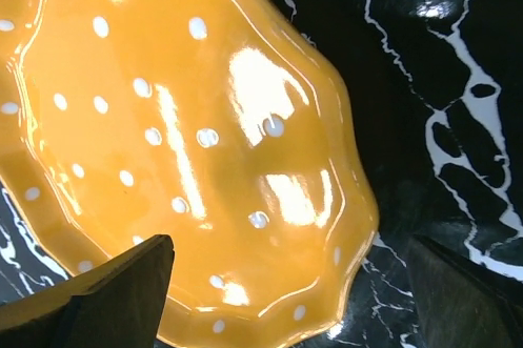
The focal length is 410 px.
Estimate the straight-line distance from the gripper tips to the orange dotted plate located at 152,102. Approximately 0.081 metres.
